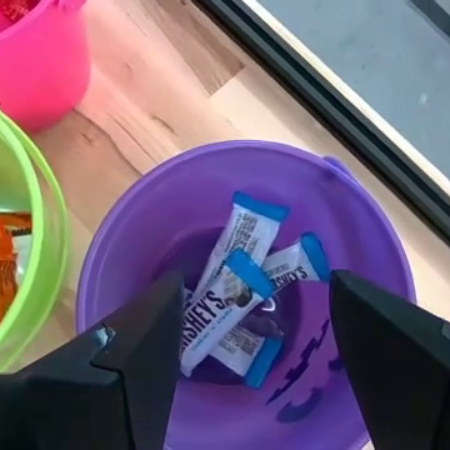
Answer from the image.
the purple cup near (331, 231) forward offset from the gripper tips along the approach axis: 11.4 cm.
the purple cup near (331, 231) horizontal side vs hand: Right.
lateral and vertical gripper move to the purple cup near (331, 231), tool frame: 4.6 cm right, 2.8 cm down.
